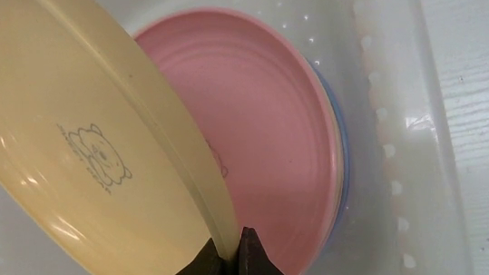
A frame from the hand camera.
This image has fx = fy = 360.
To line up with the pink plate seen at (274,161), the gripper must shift right.
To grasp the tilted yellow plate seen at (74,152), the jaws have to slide left.
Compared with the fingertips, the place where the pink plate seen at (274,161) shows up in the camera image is higher.
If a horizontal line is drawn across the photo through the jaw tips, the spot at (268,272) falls below it.
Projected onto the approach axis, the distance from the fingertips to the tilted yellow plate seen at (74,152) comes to 2 in.
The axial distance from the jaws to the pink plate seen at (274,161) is 3 in.
